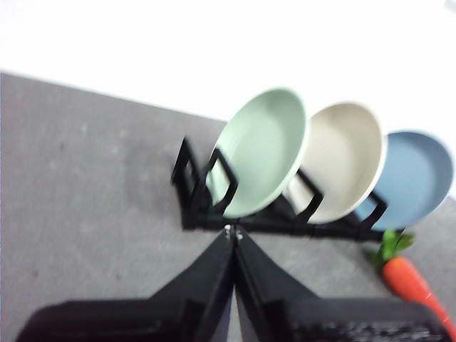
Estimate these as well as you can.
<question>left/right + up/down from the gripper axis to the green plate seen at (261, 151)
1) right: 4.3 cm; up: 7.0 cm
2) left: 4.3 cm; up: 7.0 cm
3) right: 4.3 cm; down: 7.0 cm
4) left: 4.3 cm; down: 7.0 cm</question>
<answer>3)</answer>
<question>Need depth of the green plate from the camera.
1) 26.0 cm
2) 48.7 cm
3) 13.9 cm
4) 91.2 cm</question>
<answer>2)</answer>
